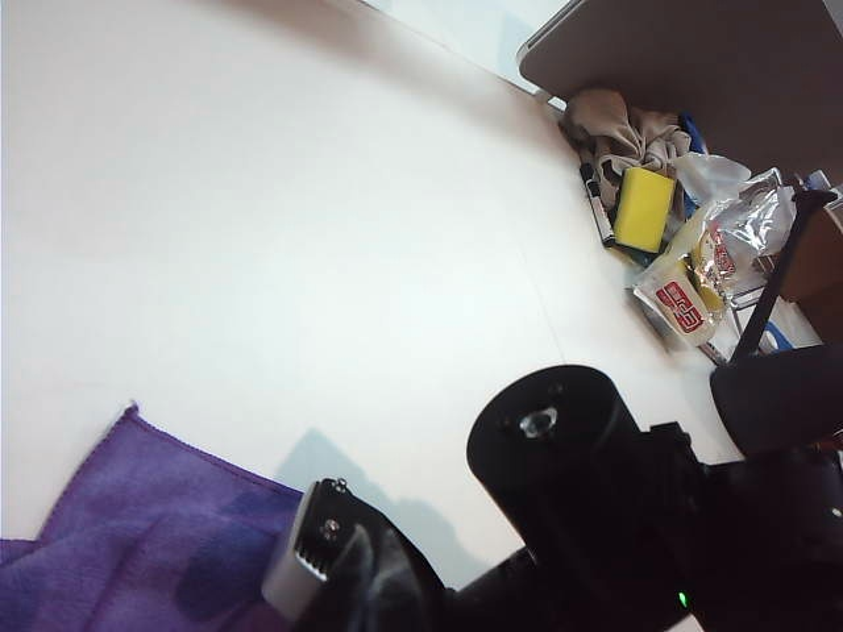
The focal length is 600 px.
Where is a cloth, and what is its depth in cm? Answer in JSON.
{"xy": [615, 137], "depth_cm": 85.4}
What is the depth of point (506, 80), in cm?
83.7
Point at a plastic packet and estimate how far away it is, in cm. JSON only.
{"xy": [689, 283], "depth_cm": 76.0}
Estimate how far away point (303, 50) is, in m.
0.538
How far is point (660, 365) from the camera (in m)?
0.770
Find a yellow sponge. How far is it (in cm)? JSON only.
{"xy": [646, 191], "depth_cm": 81.8}
